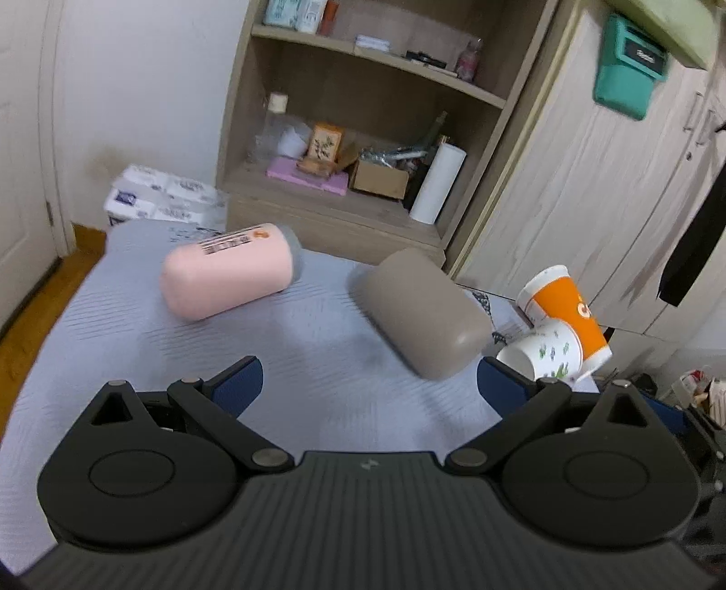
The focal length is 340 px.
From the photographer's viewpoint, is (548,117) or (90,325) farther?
(548,117)

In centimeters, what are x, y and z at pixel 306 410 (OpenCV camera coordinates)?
(-4.3, 9.2, 22.7)

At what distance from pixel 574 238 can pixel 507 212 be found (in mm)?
171

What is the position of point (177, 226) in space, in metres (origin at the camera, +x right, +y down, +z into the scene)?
(-0.208, -0.060, 0.327)

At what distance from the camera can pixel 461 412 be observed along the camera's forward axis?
26.7 cm

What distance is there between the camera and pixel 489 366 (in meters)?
0.13

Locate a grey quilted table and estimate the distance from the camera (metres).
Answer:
[135,327], 0.221 metres

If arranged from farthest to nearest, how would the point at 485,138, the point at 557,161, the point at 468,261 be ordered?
1. the point at 468,261
2. the point at 485,138
3. the point at 557,161

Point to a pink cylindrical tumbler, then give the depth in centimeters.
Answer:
(227, 272), 23.7 centimeters

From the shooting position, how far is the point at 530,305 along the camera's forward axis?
1.260 feet

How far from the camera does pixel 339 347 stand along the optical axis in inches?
11.12

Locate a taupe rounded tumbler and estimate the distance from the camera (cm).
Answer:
[422,312], 26.0 cm

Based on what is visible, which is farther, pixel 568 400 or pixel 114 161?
pixel 114 161

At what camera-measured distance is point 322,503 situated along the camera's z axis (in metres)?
0.05

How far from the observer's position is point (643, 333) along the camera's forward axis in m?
0.80

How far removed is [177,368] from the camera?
21.2 cm

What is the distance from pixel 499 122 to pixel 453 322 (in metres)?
0.44

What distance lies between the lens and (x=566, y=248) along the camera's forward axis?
1.967 ft

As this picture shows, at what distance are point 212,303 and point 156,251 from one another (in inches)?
4.59

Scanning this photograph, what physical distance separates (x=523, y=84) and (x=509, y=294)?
42.7 centimetres
